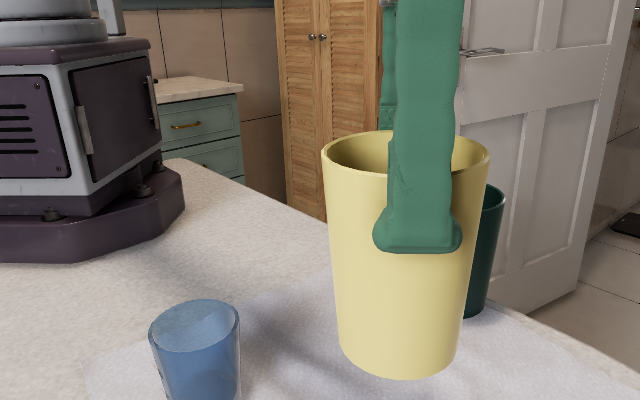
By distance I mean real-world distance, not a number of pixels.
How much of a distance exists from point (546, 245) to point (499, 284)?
27.6 cm

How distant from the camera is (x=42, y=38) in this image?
1.479ft

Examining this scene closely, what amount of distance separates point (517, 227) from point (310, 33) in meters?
1.245

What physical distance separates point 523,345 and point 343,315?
0.204 meters

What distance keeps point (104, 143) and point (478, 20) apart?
3.448 feet

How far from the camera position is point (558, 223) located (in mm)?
1722

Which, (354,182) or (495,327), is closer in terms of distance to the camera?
(354,182)

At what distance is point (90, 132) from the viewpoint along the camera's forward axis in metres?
0.459

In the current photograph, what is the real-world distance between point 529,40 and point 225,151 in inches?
48.16

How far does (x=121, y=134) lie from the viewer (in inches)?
20.41

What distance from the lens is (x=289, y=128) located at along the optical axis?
247.1 centimetres

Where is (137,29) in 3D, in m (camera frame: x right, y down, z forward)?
(-0.823, -0.769, 2.053)

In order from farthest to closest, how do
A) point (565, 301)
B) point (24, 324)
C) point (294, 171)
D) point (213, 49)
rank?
point (294, 171)
point (213, 49)
point (565, 301)
point (24, 324)

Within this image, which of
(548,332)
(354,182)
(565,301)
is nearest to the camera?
(354,182)

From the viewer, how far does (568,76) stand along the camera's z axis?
1450mm

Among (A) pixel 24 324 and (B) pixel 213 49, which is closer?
(A) pixel 24 324

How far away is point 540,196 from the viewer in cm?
160.4

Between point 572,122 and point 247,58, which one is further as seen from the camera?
point 247,58

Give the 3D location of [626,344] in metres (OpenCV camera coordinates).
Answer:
(1.090, 0.514, 1.618)

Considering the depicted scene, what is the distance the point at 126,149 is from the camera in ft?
1.738

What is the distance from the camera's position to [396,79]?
0.469ft

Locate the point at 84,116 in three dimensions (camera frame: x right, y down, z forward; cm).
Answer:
(-22.9, -8.1, 44.3)

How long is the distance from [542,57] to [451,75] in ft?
4.658
